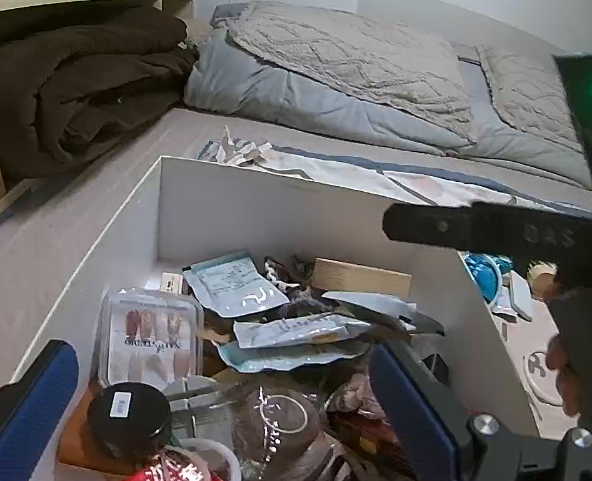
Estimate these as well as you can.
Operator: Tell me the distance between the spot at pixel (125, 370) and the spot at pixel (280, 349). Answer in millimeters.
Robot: 101
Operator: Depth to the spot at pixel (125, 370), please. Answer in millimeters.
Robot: 221
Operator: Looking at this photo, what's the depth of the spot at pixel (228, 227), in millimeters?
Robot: 362
